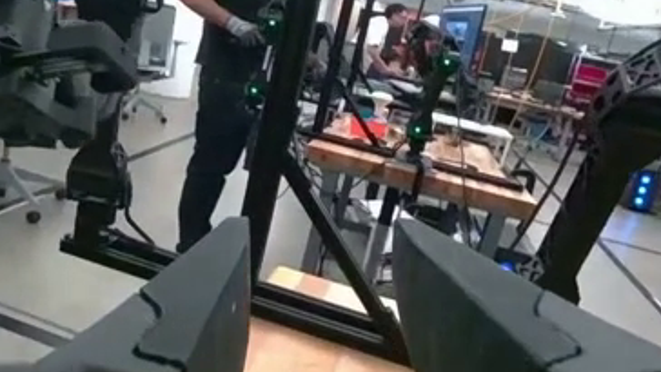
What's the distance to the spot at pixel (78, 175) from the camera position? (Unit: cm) About 80.8 cm
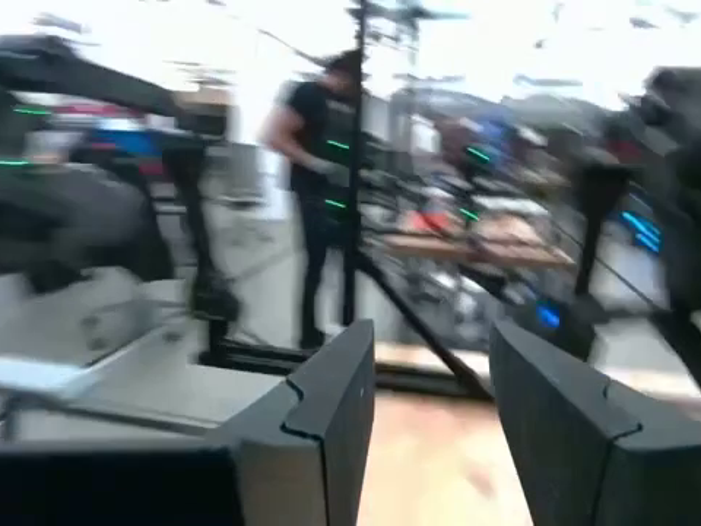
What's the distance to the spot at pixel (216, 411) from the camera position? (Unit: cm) About 231.7 cm
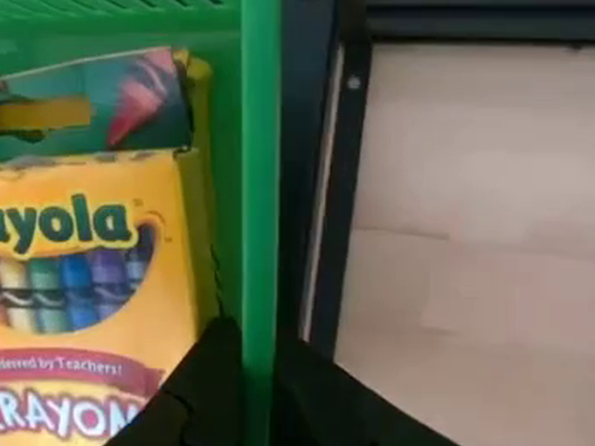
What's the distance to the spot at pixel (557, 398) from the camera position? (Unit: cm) About 30.5 cm
